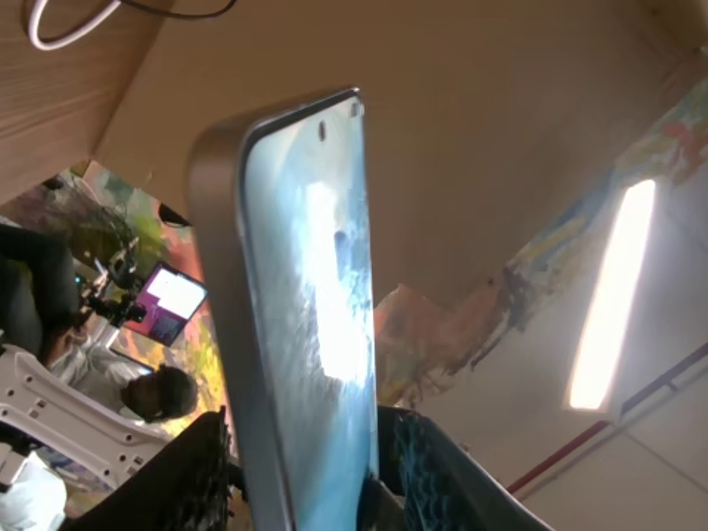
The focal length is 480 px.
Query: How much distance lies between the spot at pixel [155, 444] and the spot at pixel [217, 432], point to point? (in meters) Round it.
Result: 0.4
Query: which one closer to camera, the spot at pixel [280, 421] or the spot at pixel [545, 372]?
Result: spot at pixel [280, 421]
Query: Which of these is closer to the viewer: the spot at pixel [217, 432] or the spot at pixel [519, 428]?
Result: spot at pixel [217, 432]
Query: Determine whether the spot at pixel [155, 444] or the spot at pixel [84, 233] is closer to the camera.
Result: spot at pixel [155, 444]
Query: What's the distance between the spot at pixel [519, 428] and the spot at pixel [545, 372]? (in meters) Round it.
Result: 0.3
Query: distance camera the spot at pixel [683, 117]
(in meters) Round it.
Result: 2.0
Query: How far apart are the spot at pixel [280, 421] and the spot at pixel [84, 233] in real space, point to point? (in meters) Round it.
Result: 2.5
